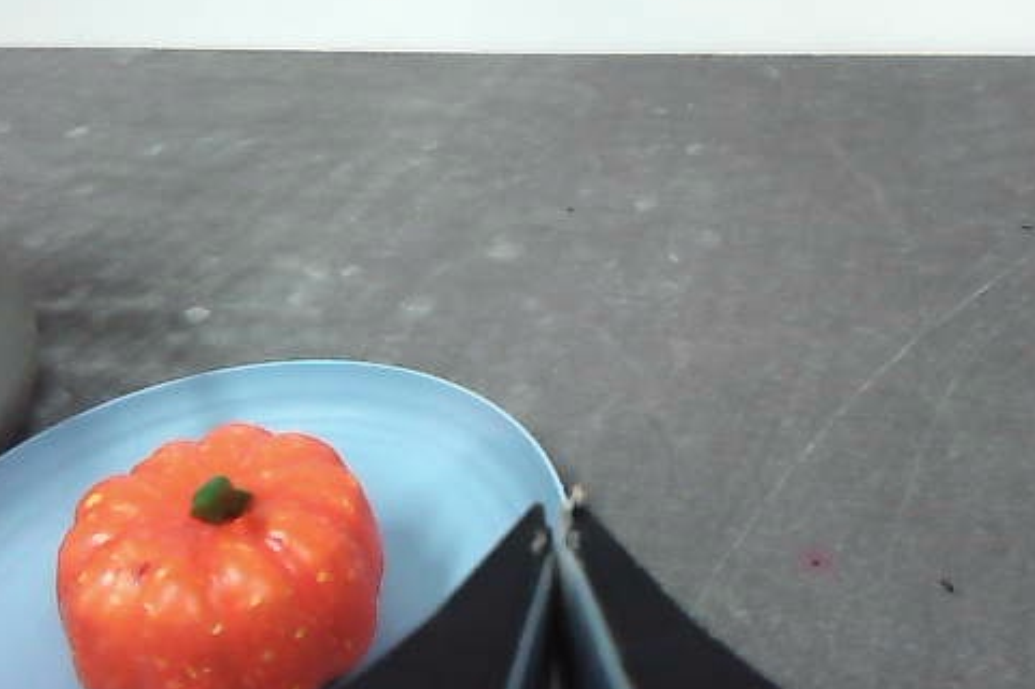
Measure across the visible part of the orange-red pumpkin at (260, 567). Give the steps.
Physical size ≈ 7.8 cm
Endpoints: (57, 567), (381, 567)
Apparent size = 381 − 57 = 324 px
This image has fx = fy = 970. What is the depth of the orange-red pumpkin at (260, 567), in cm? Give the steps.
Distance from the camera = focal length × physical size ÷ apparent size = 970 × 7.8 ÷ 324 = 23.4 cm
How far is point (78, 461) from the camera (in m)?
0.331
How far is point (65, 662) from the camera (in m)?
0.276
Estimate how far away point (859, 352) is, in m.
0.385
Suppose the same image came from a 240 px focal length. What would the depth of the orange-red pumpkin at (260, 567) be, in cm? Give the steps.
Distance from the camera = focal length × physical size ÷ apparent size = 240 × 7.8 ÷ 324 = 5.8 cm
